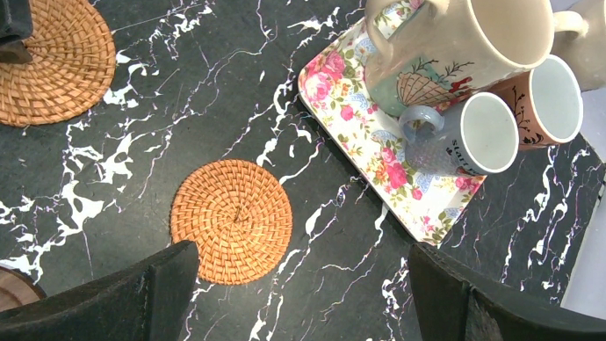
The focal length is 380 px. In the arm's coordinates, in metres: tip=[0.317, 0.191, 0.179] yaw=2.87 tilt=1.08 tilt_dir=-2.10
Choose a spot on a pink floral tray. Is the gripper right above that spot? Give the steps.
Pink floral tray: at (427, 199)
Where the gripper would land: (217, 256)
Offset right in the picture ≈ 0.212 m
Offset up in the picture ≈ 0.058 m
Picture right, in the arm's axes = (cos(yaw), sin(yaw)) = (cos(2.87), sin(2.87)) = (-0.963, 0.268)
Picture up, in the arm's axes = (-sin(yaw), cos(yaw)) = (-0.268, -0.963)
Move = offset right × picture right + offset up × picture up = 0.212 × (-0.963, 0.268) + 0.058 × (-0.268, -0.963) = (-0.220, 0.001) m
Goal = tip + move = (0.317, 0.191) + (-0.220, 0.001) = (0.097, 0.192) m
Distance to move = √((-0.220)² + 0.001²) = 0.220 m
Lined up (within 0.02 m)? 0.220 ≥ 0.02, so no
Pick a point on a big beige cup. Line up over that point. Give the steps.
Big beige cup: at (605, 46)
Where the gripper would land: (217, 256)
Offset right in the picture ≈ 0.302 m
Offset up in the picture ≈ 0.180 m
Picture right, in the arm's axes = (cos(yaw), sin(yaw)) = (cos(2.87), sin(2.87)) = (-0.963, 0.268)
Picture up, in the arm's axes = (-sin(yaw), cos(yaw)) = (-0.268, -0.963)
Move = offset right × picture right + offset up × picture up = 0.302 × (-0.963, 0.268) + 0.180 × (-0.268, -0.963) = (-0.339, -0.092) m
Goal = tip + move = (0.317, 0.191) + (-0.339, -0.092) = (-0.022, 0.099) m
Distance to move = √((-0.339)² + (-0.092)²) = 0.351 m
Lined up to begin with (within 0.02 m)? 0.351 ≥ 0.02, so no
